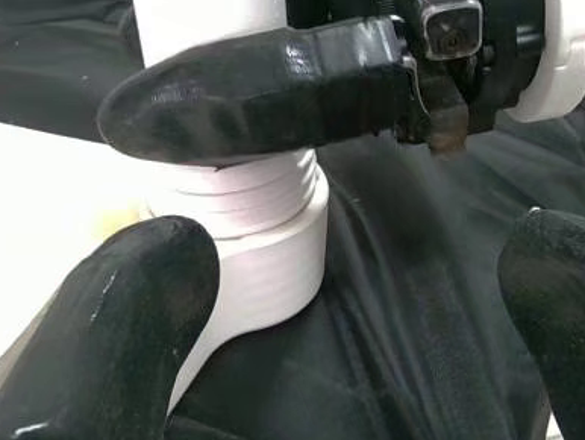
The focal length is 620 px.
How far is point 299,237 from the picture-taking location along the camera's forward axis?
0.16 m

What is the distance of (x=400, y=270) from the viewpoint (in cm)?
19.5

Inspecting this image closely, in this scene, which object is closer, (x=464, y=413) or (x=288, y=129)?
(x=288, y=129)

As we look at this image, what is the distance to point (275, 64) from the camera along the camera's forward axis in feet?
0.39

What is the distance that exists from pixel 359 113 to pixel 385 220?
0.310 ft

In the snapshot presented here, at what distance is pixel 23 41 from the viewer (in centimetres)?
35.2

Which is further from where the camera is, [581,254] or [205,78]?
[205,78]

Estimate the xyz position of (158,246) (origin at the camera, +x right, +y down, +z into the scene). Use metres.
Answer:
(-0.018, 0.004, 0.084)

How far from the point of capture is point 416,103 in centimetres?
12.7

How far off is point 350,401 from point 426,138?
7.1cm

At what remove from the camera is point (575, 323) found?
77 mm

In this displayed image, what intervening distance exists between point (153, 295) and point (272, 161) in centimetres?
7.3

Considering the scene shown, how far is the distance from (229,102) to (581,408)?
7.8 cm

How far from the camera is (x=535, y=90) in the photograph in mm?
139

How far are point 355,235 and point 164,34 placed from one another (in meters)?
0.10

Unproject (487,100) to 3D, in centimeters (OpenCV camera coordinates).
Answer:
(4.4, -2.7, 13.8)

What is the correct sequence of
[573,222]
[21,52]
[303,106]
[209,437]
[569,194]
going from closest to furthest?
[573,222] → [303,106] → [209,437] → [569,194] → [21,52]

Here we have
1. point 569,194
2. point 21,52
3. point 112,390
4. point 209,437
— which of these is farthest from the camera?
point 21,52

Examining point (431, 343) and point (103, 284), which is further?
point (431, 343)

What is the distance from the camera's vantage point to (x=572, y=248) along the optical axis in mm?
79

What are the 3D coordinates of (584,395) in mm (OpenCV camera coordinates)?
(36, 21, 75)

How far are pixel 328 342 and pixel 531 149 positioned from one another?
0.13 metres

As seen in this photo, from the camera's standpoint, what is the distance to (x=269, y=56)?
118 millimetres
